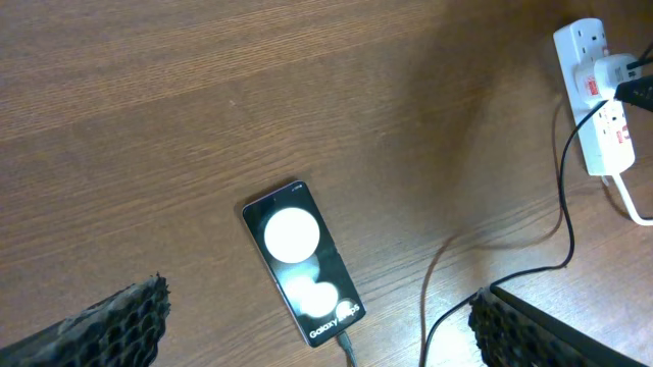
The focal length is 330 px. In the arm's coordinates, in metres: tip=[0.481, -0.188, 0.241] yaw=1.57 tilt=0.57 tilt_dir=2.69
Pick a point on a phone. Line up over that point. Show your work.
Phone: at (284, 220)
Where the gripper would land: (259, 230)
Offset right in the picture ≈ 0.024 m
Offset up in the picture ≈ 0.009 m
Picture right, in the arm's axes = (cos(yaw), sin(yaw)) = (cos(1.57), sin(1.57)) = (0.001, 1.000)
Picture up, in the arm's axes = (-sin(yaw), cos(yaw)) = (-1.000, 0.001)
Move = offset right × picture right + offset up × picture up = 0.024 × (0.001, 1.000) + 0.009 × (-1.000, 0.001) = (-0.009, 0.024) m
New position = tip + move = (0.481, -0.188) + (-0.009, 0.024) = (0.472, -0.164) m
Length of the move = √((-0.009)² + 0.024²) = 0.026 m
Lined up before the move (within 0.02 m)? 0.026 ≥ 0.02, so no
